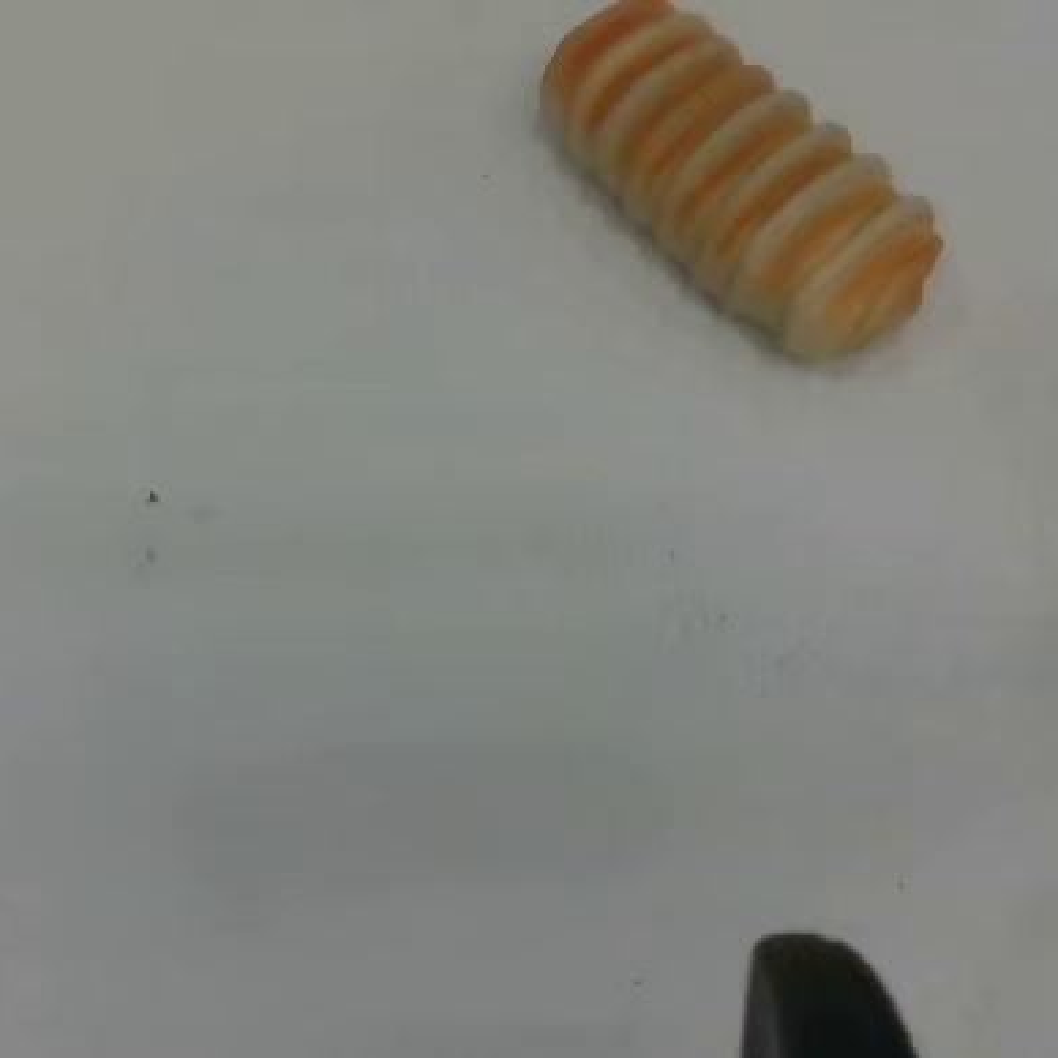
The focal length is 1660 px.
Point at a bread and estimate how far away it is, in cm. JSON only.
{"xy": [792, 230], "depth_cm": 50.1}
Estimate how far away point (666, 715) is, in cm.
46.8
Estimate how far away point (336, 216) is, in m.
0.552
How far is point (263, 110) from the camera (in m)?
0.573
